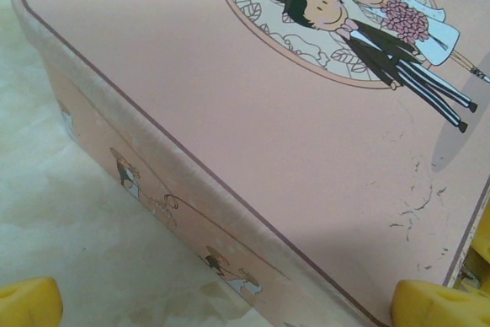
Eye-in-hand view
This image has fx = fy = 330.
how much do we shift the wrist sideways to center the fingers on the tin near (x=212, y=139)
left by 0.4 centimetres

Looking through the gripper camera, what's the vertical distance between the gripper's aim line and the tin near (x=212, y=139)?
up by 3.6 centimetres

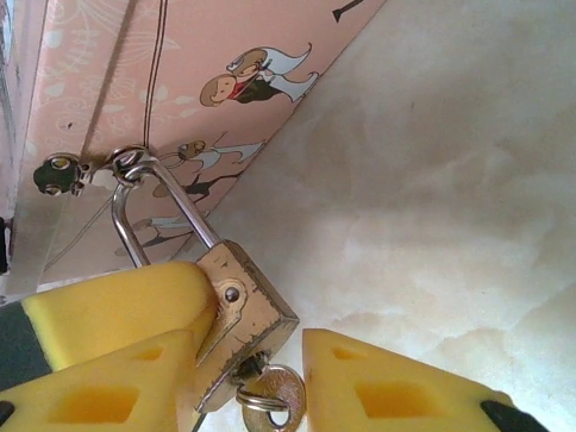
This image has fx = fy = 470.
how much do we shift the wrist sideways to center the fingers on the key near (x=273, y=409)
right by 0.6 centimetres

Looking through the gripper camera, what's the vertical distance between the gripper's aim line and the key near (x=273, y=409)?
down by 1.2 centimetres

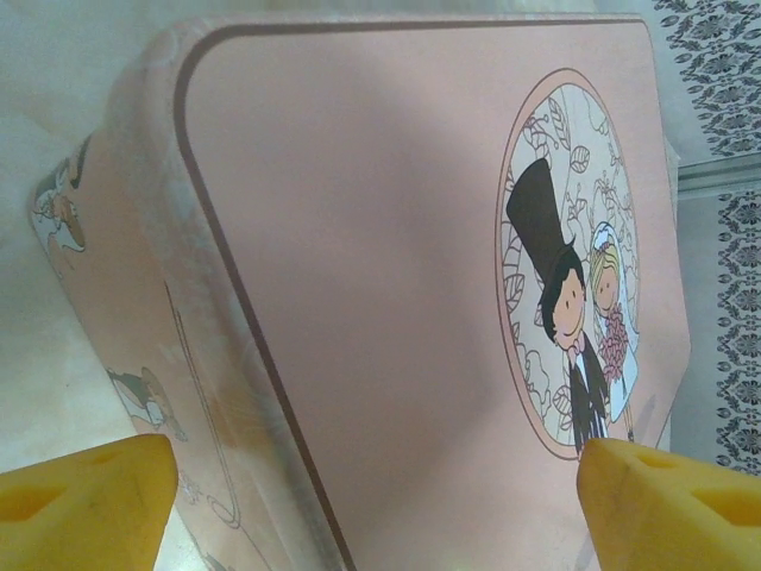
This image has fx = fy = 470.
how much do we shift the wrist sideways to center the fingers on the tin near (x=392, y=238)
right by 0.3 centimetres

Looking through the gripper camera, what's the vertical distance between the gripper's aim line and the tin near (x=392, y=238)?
up by 4.4 centimetres

